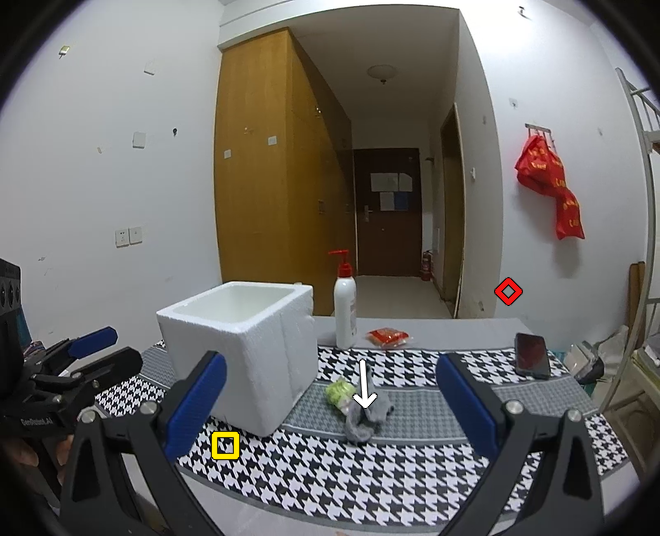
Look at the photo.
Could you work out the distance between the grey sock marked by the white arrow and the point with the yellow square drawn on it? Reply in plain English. Roughly 19.2cm.
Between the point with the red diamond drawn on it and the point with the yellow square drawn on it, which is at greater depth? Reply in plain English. The point with the red diamond drawn on it is the more distant one.
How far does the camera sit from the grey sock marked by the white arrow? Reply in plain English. It's about 28.1cm away.
